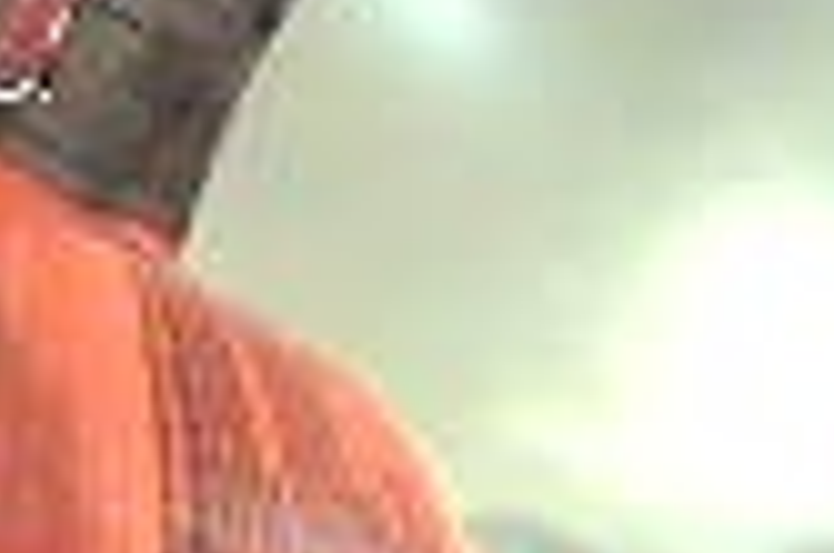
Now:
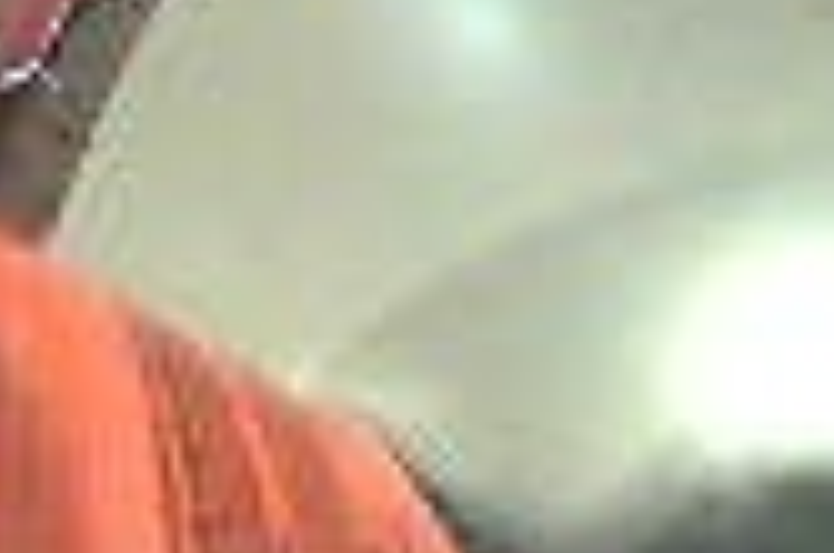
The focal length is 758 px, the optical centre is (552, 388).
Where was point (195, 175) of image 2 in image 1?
[304, 268]
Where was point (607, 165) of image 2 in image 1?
[612, 290]
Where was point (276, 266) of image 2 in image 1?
[385, 344]
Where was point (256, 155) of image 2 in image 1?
[356, 258]
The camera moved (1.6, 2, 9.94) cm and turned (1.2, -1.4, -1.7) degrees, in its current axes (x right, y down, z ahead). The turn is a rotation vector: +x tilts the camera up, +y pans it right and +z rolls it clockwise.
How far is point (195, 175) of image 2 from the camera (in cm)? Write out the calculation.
In image 1: (304, 268)
Lens distortion: too large to triangulate
Depth ≈ 22.7 cm
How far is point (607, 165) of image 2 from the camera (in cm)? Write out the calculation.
In image 1: (612, 290)
Lens distortion: small
Without the rotation = (612, 290) rotated by (-1.2, 1.4, 1.7) degrees = (633, 308)
Parallax in y = 308 - 165 = 143 px
Pixels from centre = 308 - 388 = -80 px
Depth = (focal length × move down - pixels from centre × move ahead) / parallax = (758 × 2 - (-80) × 9.94) / 143 = (1516 - (-795.2)) / 143 = 2311.2 / 143 = 16.2 cm
